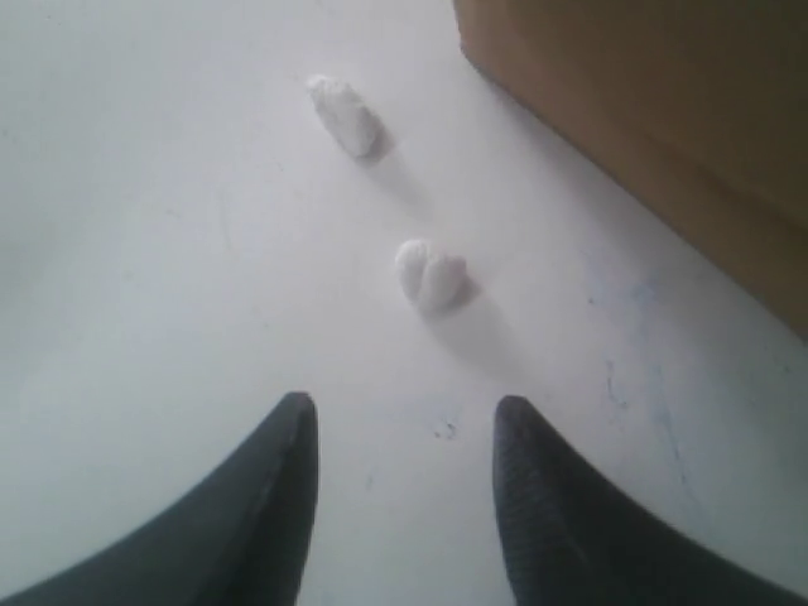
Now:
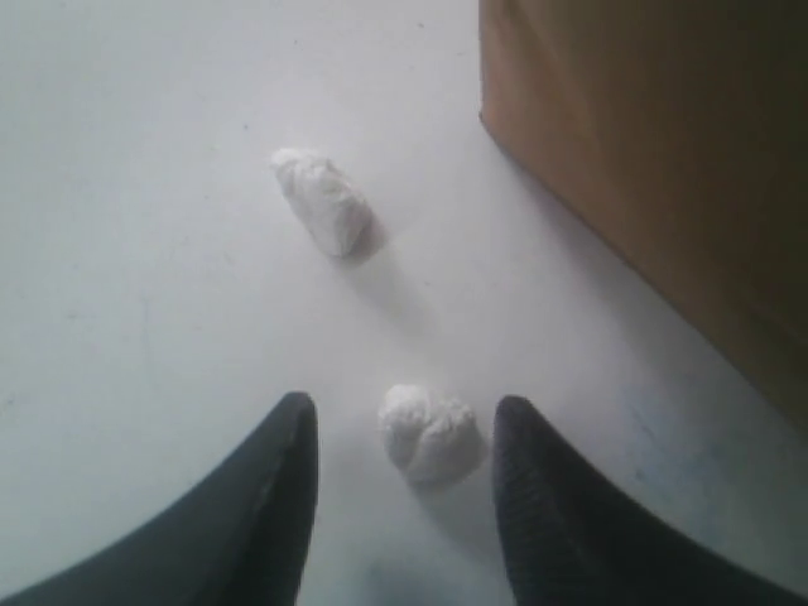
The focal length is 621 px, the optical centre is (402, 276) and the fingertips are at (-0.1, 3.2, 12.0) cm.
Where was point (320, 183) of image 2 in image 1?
[343, 96]
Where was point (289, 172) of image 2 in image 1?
[320, 91]
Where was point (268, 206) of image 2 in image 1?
[305, 120]
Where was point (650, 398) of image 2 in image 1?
[600, 247]
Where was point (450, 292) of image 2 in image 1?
[444, 177]
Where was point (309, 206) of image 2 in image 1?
[336, 116]
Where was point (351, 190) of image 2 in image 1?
[366, 104]
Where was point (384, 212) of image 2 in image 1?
[391, 124]
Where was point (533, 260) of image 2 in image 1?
[505, 152]
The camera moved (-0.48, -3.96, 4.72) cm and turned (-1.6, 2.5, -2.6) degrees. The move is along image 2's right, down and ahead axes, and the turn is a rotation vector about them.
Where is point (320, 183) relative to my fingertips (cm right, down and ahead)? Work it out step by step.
Match in image 1: (343, 96)
Lens distortion: small
With the camera's turn undone = (343, 96) rotated by (1.6, -2.5, 2.6) degrees = (324, 73)
Shift in y = 73 - 183 = -110 px
Pixels from centre = 73 - 276 = -203 px
Depth = (focal length · move down - pixels from centre · move ahead) / shift = (621 · (-3.96) - (-203) · 4.72) / (-110) = (-2459.16 - (-958.16)) / (-110) = -1501 / (-110) = 13.6 cm
Right of the camera = (x - centre x) · depth / focal length = (320 - 402) · 13.6 / 621 = -1.8 cm
Down from the camera = (y - centre y) · depth / focal length = (183 - 276) · 13.6 / 621 = -2.0 cm
Offset = (right, down, depth) - fingertips = (-1.8, -2.0, 13.6) - (-0.1, 3.2, 12.0) = (-1.7, -5.2, 1.6) cm
Between the fingers? no
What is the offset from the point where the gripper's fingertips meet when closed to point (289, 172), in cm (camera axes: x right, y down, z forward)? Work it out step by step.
Match in image 1: (320, 91)
Lens distortion: small
With the camera's turn undone = (320, 91) rotated by (1.6, -2.5, 2.6) degrees = (300, 66)
Shift in y = 66 - 172 = -106 px
Pixels from centre = 66 - 276 = -210 px
Depth = (focal length · move down - pixels from centre · move ahead) / shift = (621 · (-3.96) - (-210) · 4.72) / (-106) = (-2459.16 - (-991.2)) / (-106) = -1467.96 / (-106) = 13.8 cm
Right of the camera = (x - centre x) · depth / focal length = (289 - 402) · 13.8 / 621 = -2.5 cm
Down from the camera = (y - centre y) · depth / focal length = (172 - 276) · 13.8 / 621 = -2.3 cm
Offset = (right, down, depth) - fingertips = (-2.5, -2.3, 13.8) - (-0.1, 3.2, 12.0) = (-2.4, -5.5, 1.8) cm
Between the fingers? no
